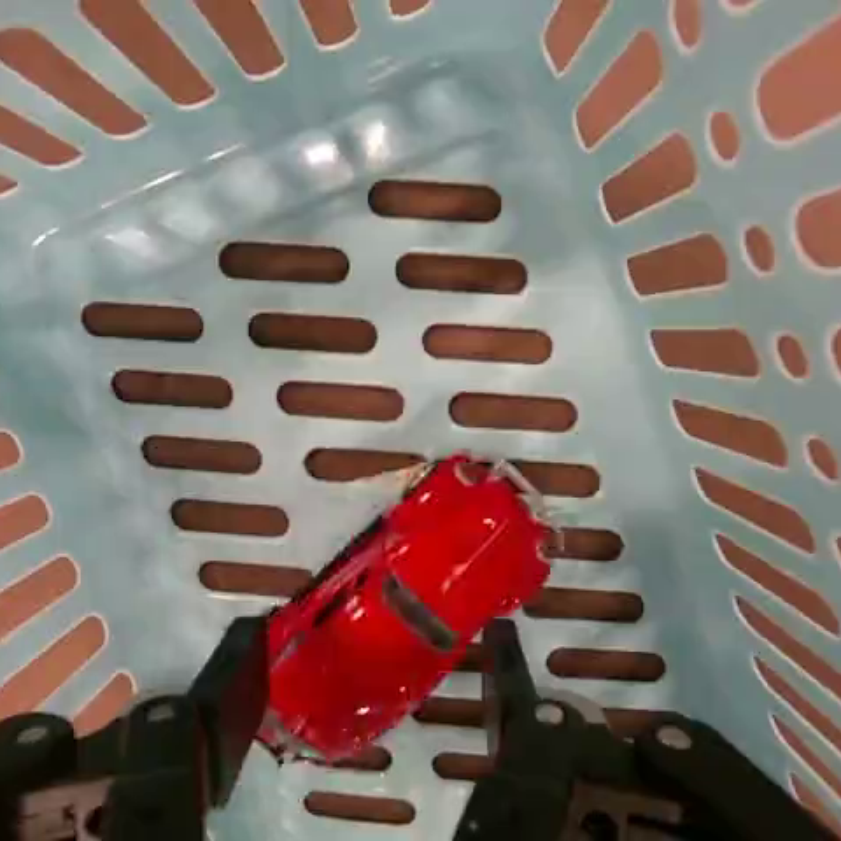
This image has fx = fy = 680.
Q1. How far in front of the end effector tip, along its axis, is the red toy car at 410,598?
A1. Approx. 0.017 m

